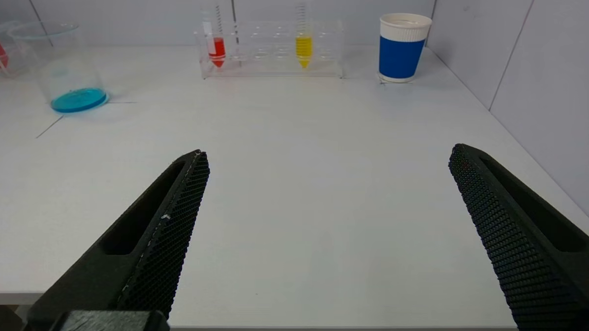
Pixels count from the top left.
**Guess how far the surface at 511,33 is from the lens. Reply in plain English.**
Depth: 388 millimeters.

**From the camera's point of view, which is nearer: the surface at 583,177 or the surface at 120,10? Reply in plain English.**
The surface at 583,177 sits closer.

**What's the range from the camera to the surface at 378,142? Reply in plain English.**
Looks like 381 millimeters.

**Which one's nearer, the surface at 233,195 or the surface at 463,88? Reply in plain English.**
Going with the surface at 233,195.

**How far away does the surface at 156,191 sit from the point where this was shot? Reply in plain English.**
Maybe 99 millimeters.

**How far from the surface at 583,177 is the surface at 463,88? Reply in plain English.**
Best guess: 252 millimeters.

